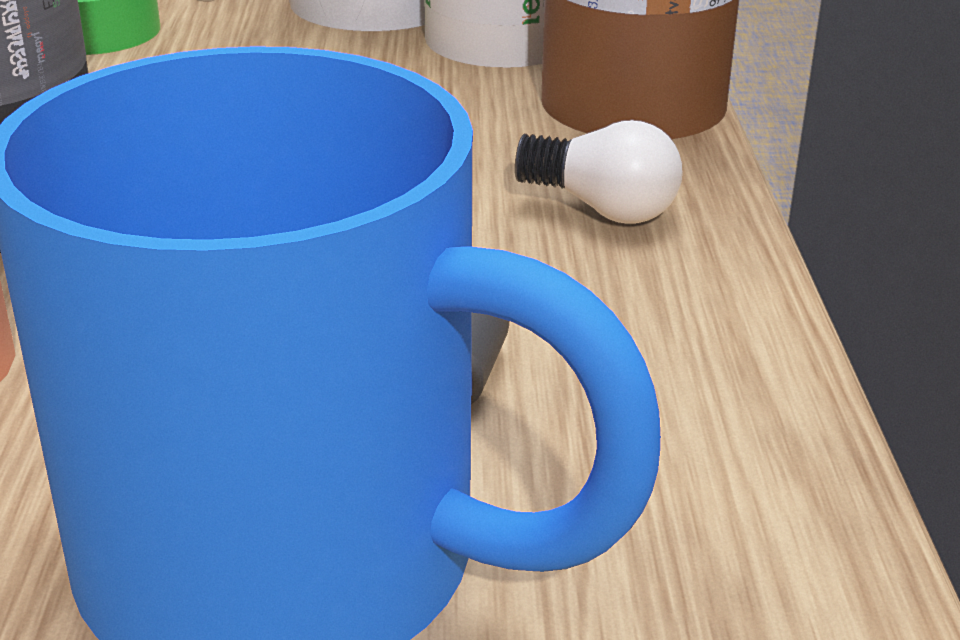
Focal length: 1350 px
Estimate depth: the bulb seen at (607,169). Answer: 351 mm
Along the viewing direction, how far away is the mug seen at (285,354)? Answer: 192 mm
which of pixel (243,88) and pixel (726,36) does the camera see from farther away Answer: pixel (726,36)
